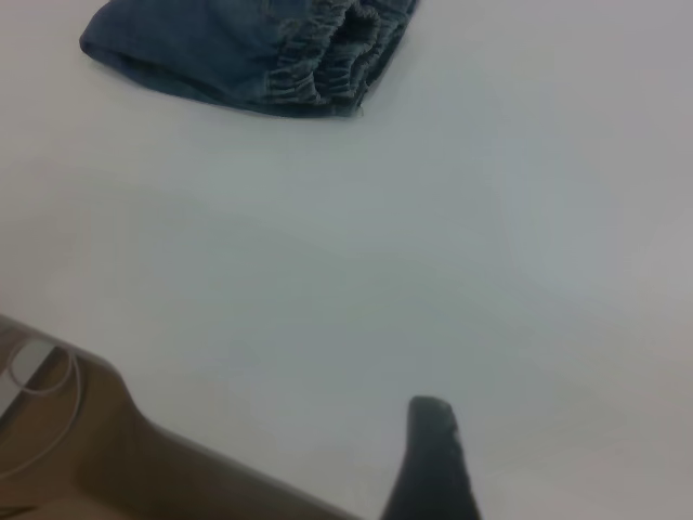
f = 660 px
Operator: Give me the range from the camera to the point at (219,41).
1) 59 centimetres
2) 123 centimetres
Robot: 1
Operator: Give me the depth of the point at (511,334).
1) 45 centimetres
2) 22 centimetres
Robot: 1
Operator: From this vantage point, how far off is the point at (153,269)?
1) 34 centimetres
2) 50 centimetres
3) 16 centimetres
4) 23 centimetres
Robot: 2
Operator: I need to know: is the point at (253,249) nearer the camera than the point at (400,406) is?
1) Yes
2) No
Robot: 2
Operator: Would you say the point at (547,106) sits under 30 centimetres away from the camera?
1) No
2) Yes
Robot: 1
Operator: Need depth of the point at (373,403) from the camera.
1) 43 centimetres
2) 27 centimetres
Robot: 1
